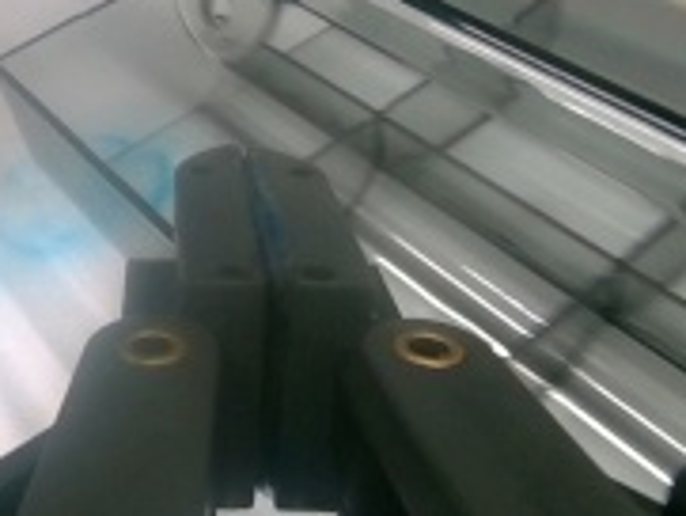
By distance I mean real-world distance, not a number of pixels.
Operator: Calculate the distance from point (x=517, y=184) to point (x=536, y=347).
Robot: About 45 millimetres.
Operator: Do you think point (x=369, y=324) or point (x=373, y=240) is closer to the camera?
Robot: That would be point (x=369, y=324).
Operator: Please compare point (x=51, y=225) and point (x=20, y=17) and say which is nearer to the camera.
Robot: Point (x=51, y=225) is in front.
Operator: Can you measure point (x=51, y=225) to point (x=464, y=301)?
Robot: My estimate is 102 millimetres.
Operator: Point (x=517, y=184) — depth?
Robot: It's about 204 millimetres away.
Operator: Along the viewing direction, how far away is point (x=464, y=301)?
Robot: That's 183 millimetres.
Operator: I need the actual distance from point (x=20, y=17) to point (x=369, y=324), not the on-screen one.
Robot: Looks like 233 millimetres.
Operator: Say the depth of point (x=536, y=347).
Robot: The camera is 175 millimetres from point (x=536, y=347).
